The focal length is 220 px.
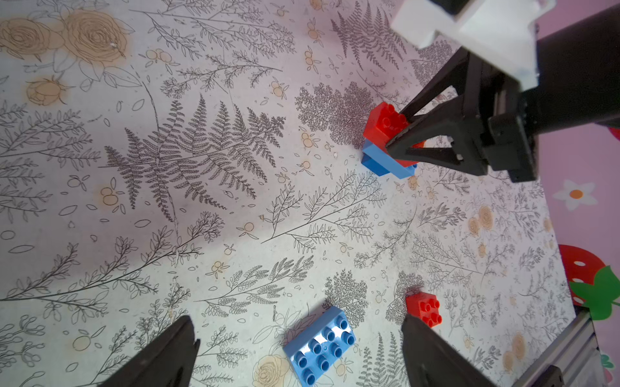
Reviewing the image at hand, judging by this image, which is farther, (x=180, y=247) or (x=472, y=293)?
(x=472, y=293)

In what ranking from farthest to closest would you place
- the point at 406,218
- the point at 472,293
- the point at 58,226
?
the point at 472,293, the point at 406,218, the point at 58,226

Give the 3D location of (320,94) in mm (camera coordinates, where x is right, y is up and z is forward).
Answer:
(22, 120, 259)

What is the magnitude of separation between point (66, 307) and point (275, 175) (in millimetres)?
179

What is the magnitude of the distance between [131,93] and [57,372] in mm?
194

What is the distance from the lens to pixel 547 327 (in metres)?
0.400

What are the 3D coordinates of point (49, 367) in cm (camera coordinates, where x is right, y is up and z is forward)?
(-16.3, -10.1, 13.9)

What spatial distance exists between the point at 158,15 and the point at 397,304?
378 mm

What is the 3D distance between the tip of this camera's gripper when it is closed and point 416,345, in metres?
0.045

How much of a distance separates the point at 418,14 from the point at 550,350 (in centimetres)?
58.9

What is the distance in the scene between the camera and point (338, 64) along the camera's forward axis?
0.277m

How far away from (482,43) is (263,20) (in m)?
0.219

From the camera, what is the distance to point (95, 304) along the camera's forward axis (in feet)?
0.501

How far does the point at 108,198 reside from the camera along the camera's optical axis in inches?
6.47

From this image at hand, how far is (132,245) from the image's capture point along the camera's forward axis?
16.6 cm

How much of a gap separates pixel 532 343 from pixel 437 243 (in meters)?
0.278

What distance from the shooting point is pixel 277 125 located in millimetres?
230

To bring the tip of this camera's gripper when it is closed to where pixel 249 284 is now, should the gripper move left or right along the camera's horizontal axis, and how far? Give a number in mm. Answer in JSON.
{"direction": "left", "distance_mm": 48}

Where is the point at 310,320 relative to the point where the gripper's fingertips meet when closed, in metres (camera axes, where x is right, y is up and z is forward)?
(0.009, -0.062, 0.121)

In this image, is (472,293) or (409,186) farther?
(472,293)

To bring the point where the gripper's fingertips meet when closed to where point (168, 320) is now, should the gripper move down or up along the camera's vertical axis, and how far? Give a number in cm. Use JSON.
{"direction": "down", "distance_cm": 3.7}

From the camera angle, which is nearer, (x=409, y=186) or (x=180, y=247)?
(x=180, y=247)

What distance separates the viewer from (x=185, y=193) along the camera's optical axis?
0.186m

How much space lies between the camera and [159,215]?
0.577ft

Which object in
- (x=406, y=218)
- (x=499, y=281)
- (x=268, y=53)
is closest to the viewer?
(x=268, y=53)

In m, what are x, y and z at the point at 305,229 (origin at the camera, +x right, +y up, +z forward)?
(0.004, -0.028, 0.228)

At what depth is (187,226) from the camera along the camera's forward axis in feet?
0.601
